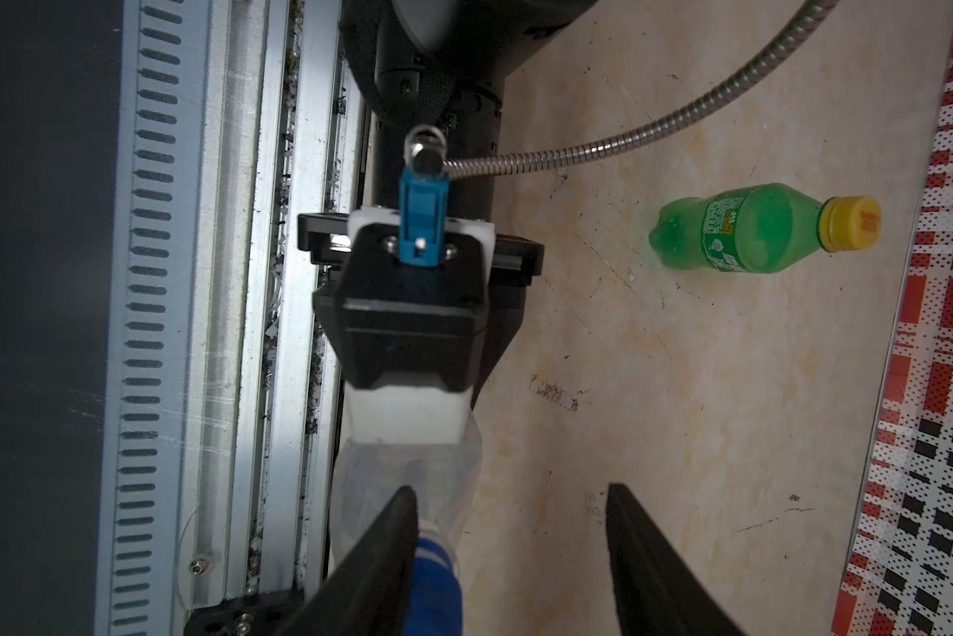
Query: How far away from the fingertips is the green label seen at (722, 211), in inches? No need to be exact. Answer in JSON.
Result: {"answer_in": 11}
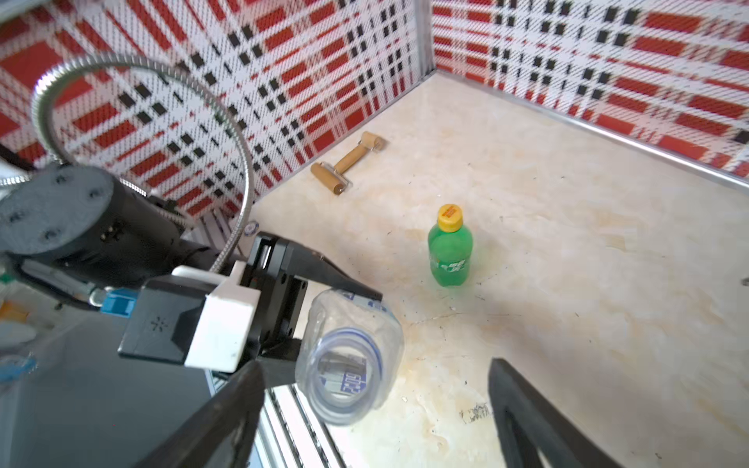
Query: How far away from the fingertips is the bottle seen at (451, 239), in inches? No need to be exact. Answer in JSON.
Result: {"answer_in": 10}
